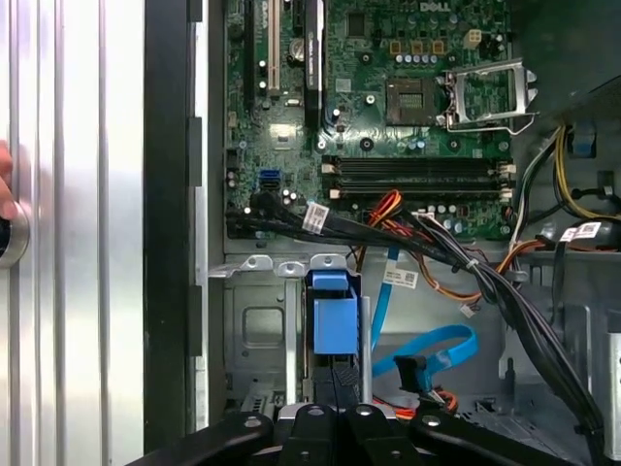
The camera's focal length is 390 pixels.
Let me know the depth of the disk at pixel (335, 325). Answer in metres.
Answer: 0.185
For this image, determine the depth of the spot at (469, 182). Answer in metres.
Answer: 0.319
What depth would a depth sensor at the camera report for the spot at (124, 123)? Answer in metres.
Answer: 0.344
Please report the distance between the lens and the spot at (79, 256). Answer in metres.
Answer: 0.341
camera to the spot at (125, 159) distance pls
Answer in metres.
Answer: 0.343
Say whether the spot at (456, 66) is located less than 0.15 meters from the camera that shot this. Write 1 for yes and 0 for no.
Answer: 0
